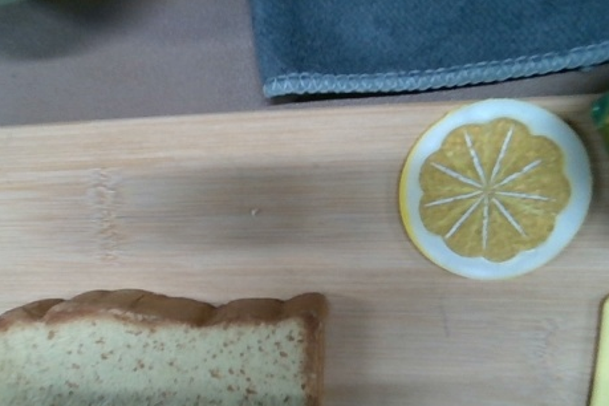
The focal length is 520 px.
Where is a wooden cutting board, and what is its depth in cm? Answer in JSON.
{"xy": [457, 374], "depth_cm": 18.6}
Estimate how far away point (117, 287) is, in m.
0.203
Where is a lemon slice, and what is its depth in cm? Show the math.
Position in the image: (495, 182)
Endpoints: (400, 189), (591, 189)
Span in the image = 591 - 400 = 191 px
Physical span ~ 5.8 cm
Distance = focal length * physical span / span in the image = 520 * 5.8 / 191 = 15.8 cm
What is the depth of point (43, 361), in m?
0.196
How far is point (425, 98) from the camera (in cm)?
17.6
